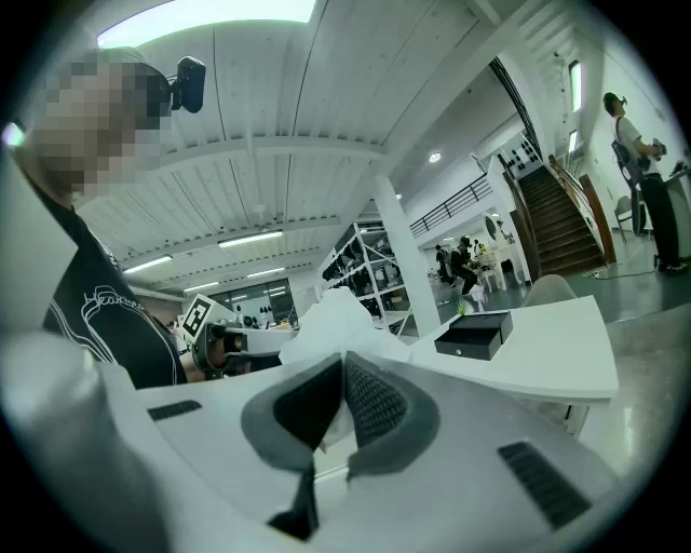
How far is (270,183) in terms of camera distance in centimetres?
199.0

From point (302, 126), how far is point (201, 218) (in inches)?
82.81

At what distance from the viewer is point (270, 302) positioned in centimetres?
560.2

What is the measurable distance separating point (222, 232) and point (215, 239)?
0.195 metres

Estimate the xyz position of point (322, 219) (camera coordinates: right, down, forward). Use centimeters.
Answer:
(-51.8, -115.9, 338.0)

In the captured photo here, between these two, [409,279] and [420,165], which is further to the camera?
[420,165]

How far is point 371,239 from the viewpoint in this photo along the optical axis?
2523 millimetres

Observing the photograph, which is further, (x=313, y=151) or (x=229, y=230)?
(x=229, y=230)

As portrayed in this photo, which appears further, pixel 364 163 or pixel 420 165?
pixel 420 165

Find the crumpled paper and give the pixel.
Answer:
[336, 323]

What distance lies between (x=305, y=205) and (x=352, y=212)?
0.907 metres

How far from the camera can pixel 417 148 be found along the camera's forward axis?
4.796 meters

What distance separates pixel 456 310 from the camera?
2.498 m

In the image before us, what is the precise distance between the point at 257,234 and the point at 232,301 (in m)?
4.080

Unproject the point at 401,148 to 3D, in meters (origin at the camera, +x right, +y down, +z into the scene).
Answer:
(0.673, -1.545, 1.666)

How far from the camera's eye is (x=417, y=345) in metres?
0.748

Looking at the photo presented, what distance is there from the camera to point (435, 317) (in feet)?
6.266

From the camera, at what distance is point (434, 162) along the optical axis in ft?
18.257
